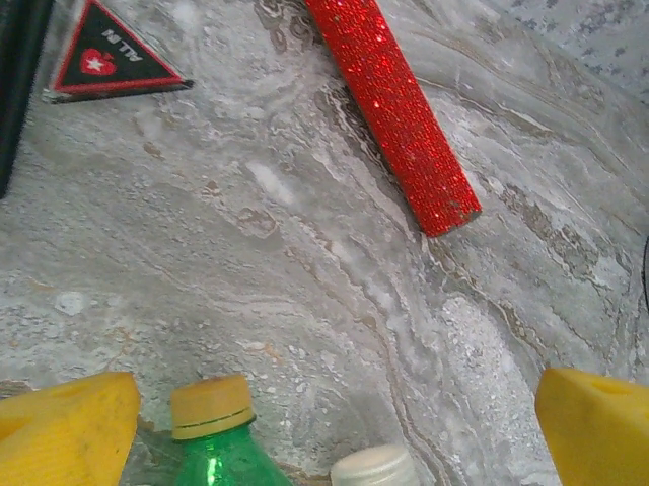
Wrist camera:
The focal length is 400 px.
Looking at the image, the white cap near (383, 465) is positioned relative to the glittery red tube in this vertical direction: down.
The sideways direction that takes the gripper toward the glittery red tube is right.
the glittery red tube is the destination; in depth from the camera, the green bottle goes farther
